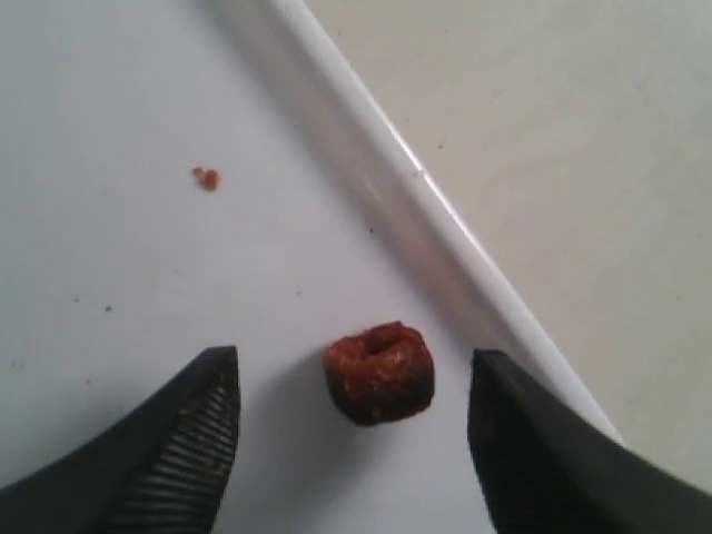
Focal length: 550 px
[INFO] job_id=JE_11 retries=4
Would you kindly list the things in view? Gripper fingers, a reddish-brown lump, crumbs, a white surface with a raised rim, and a beige surface.
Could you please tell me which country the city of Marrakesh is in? Marrakesh is in Morocco.
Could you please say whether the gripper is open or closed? The gripper is open, with a gap between its two dark fingers.
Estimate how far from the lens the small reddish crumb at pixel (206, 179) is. 0.141 m.
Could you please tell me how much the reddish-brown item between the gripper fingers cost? I'm sorry, but the photo doesn't show what it cost, so I can't tell.
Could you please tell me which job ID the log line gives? The job ID in the log line is JE_11.
